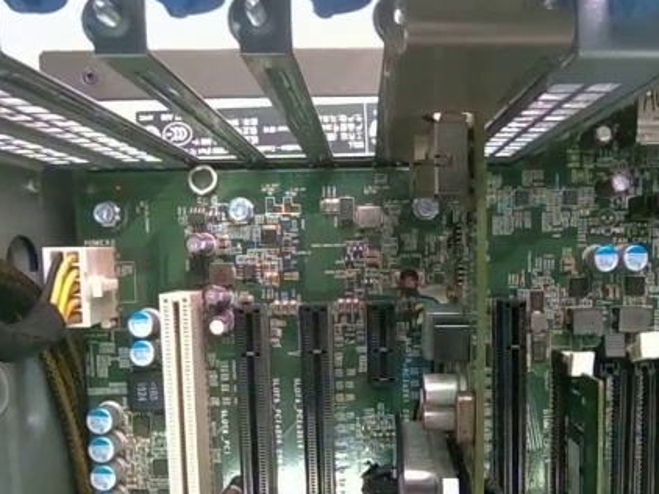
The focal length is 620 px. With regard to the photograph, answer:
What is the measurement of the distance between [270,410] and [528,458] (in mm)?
86

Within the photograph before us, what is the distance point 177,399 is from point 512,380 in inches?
4.09

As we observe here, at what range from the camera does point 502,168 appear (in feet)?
0.640

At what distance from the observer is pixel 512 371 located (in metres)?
0.187

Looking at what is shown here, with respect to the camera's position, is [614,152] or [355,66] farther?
[614,152]

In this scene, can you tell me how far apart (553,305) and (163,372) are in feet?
0.410

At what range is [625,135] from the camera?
0.182m

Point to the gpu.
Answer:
(447, 391)

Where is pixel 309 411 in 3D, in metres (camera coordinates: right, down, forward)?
(-0.006, 0.053, 0.196)

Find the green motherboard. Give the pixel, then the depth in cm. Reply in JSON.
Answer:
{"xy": [317, 250], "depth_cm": 19.8}

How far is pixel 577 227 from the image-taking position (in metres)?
0.193

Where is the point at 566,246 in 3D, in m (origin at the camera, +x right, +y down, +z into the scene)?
(0.077, 0.000, 0.193)

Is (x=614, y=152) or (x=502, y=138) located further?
(x=614, y=152)

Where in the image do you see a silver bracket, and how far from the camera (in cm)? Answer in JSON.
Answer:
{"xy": [475, 30], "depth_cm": 8.9}

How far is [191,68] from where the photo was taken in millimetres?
101

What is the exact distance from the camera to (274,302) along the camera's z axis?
0.199 m

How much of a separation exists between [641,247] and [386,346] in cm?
8.5

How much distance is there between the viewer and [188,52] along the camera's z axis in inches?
3.71

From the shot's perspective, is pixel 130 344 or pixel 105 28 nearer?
pixel 105 28

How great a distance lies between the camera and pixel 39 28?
9.3 cm
